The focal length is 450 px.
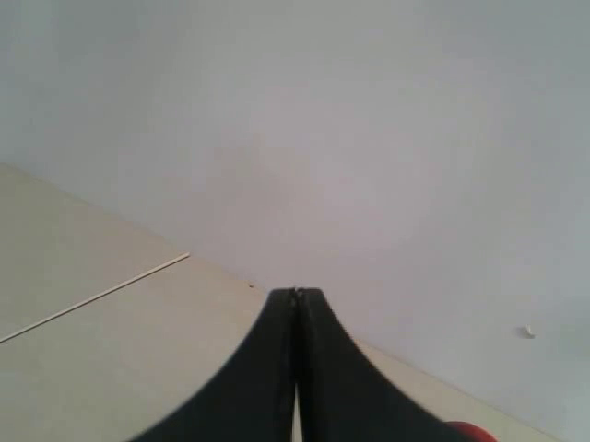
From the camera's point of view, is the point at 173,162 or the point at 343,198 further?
the point at 173,162

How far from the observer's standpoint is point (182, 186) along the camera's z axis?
0.78 meters

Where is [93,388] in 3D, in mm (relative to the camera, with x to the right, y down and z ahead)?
(-192, 180, 440)

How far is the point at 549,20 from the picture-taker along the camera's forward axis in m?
0.53

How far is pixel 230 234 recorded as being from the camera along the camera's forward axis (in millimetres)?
769

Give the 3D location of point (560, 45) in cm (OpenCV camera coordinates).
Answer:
(31.1, -18.0, 53.2)

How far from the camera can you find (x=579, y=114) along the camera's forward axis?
1.791ft

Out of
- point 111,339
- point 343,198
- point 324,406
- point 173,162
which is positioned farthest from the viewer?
point 173,162

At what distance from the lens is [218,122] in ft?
2.36

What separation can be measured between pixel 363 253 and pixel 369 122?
19.8cm

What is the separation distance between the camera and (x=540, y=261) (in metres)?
0.61

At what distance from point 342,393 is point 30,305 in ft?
1.83

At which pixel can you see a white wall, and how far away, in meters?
(369, 138), 0.641 meters

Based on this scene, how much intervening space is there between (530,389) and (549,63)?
44.9cm

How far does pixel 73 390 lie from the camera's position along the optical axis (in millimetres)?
427

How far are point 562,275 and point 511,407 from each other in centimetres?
21.8

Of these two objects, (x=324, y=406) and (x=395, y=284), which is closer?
(x=324, y=406)

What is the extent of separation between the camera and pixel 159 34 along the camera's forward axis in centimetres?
71.3
